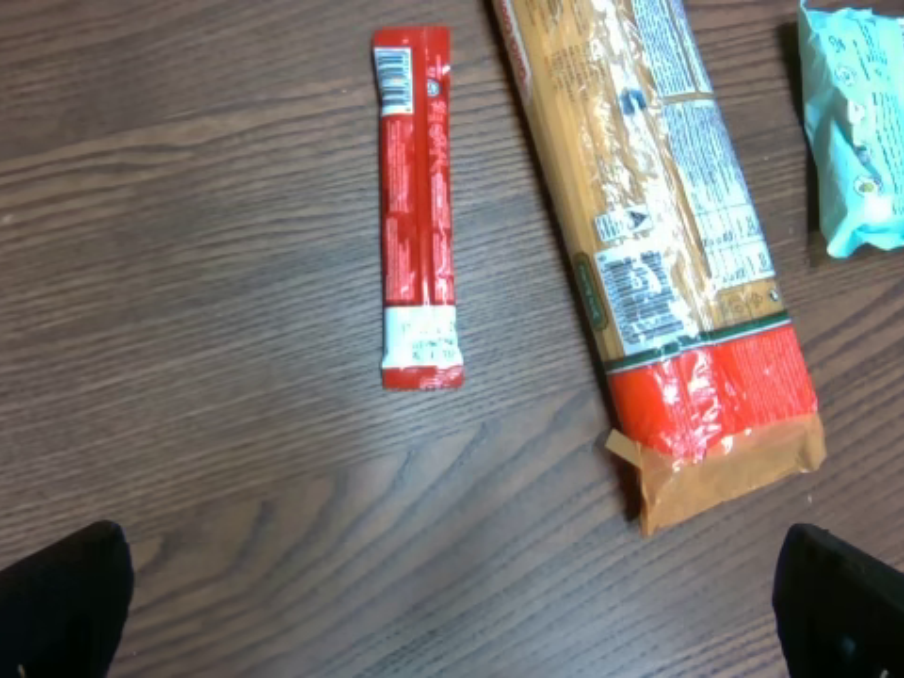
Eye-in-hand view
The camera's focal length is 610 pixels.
### How far is the green packet at (880, 123) from my fingertips? Round it.
0.30 m

### distance from fingertips to the red packet at (424, 360)? Round it.
0.16 m

